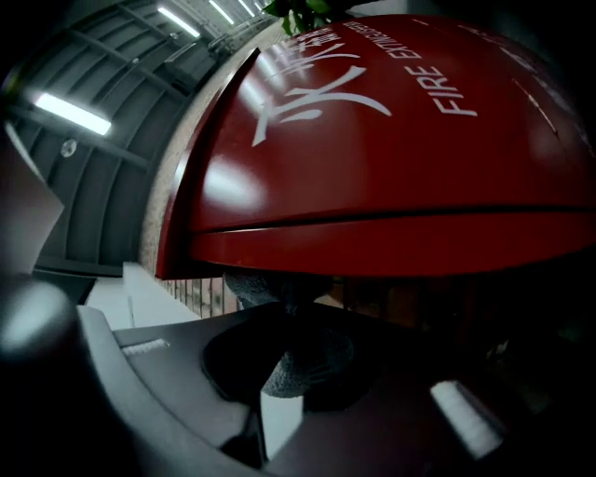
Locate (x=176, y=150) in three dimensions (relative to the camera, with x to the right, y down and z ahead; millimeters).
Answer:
(-923, -643, 790)

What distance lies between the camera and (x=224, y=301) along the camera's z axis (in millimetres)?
297

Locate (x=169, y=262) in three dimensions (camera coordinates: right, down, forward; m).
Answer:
(-0.085, 0.019, 0.074)

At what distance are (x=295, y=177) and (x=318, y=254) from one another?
0.030 meters

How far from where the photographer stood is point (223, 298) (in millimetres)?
300

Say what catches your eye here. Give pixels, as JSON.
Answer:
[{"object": "grey cloth", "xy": [303, 358]}]

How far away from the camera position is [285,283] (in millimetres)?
99

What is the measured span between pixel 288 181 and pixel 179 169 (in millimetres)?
108

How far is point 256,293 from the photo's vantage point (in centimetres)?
10.1

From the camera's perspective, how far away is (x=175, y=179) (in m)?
0.090

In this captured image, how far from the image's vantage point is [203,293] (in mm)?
336

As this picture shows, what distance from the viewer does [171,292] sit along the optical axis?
440 mm

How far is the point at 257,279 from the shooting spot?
101 mm
